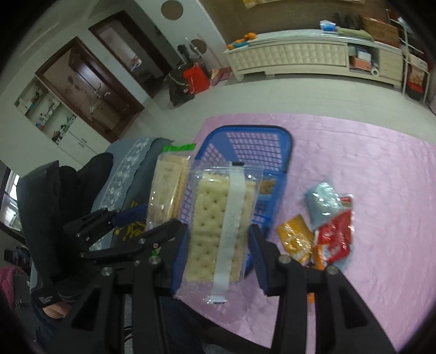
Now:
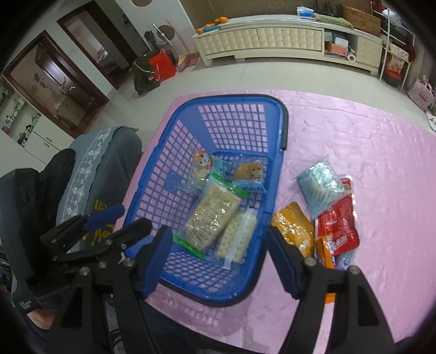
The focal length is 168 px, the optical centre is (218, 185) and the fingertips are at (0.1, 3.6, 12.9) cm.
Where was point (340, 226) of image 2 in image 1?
[335, 237]
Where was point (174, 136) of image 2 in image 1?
[207, 155]
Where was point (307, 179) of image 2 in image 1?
[311, 196]
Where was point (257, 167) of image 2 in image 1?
[272, 184]
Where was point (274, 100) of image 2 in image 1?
[285, 131]
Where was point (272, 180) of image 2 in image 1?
[277, 197]
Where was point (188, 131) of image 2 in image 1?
[219, 152]
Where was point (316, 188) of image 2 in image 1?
[318, 204]
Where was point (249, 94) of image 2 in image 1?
[266, 125]
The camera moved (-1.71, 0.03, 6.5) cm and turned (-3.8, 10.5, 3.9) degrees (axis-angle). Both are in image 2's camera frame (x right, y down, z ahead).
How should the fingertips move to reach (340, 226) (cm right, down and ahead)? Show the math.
Match in image 1: (335, 237)
Lens distortion: noticeable, but triangulation still works here
With the camera's turn undone = (335, 237) rotated by (3.8, -10.5, -3.9) degrees = (295, 214)
Disparity in x = 295 - 340 = -45 px
Pixels from centre = 295 - 218 = 77 px
Depth = (focal length × move right - pixels from centre × move ahead) / disparity = (168 × (-1.71) - 77 × 6.5) / (-45) = (-287.28 - 500.5) / (-45) = -787.78 / (-45) = 17.5 cm
Right of the camera ≈ 16.2 cm
Down from the camera ≈ 5.4 cm
From the fingertips = (right, down, depth) - fingertips = (16.2, 5.4, 17.5) - (0.1, 3.6, 12.9) = (16.1, 1.8, 4.6) cm
Would closing now pinch that exact spot? no
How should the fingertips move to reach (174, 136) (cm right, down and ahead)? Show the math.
Match in image 1: (207, 155)
Lens distortion: small
With the camera's turn undone = (207, 155) rotated by (3.8, -10.5, -3.9) degrees = (172, 144)
Disparity in y = 144 - 136 = 8 px, too small to triangulate
Estimated depth ≈ 23.3 cm
Right of the camera ≈ -6.5 cm
Down from the camera ≈ -7.3 cm
From the fingertips = (right, down, depth) - fingertips = (-6.5, -7.3, 23.3) - (0.1, 3.6, 12.9) = (-6.6, -10.9, 10.4) cm
Would closing now pinch that exact spot? no
